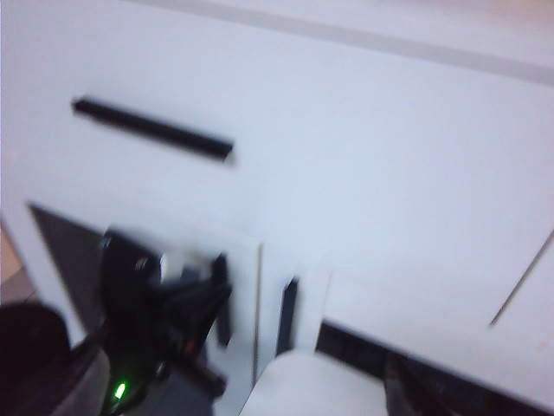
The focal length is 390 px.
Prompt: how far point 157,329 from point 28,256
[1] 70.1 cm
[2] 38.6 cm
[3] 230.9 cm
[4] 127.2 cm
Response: 2

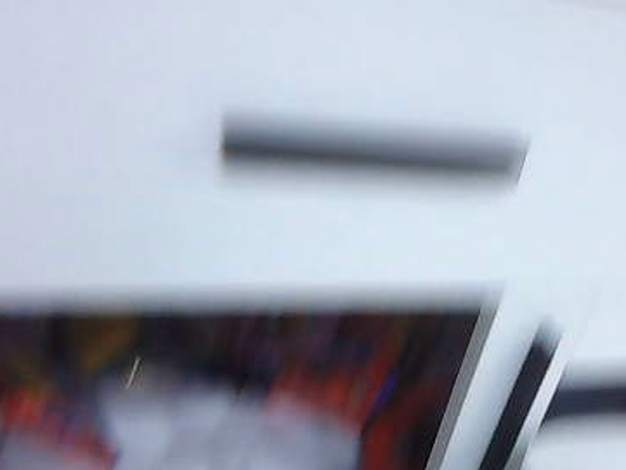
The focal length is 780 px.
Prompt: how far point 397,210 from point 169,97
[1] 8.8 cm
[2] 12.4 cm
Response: 2

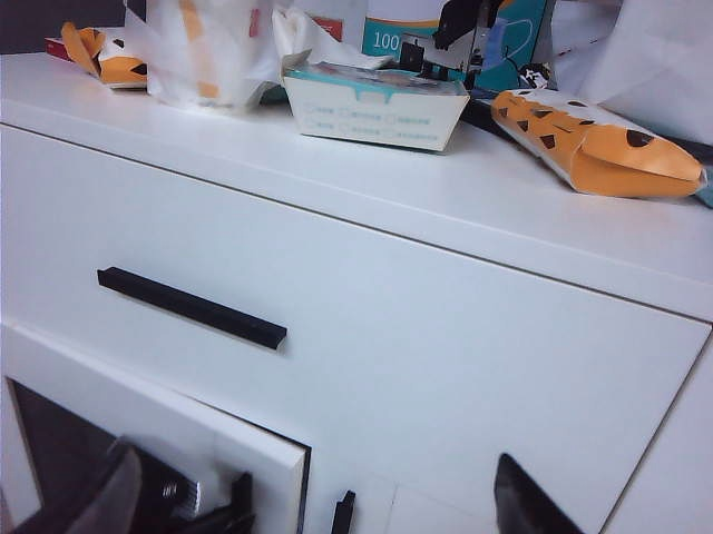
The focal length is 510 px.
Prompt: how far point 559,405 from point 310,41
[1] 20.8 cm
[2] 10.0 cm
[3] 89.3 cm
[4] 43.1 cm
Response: 4

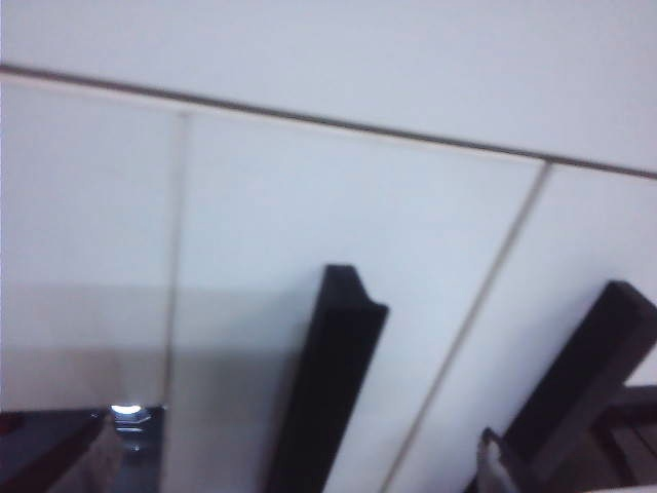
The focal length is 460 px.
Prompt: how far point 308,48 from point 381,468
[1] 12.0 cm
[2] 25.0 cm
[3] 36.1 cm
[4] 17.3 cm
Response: 1

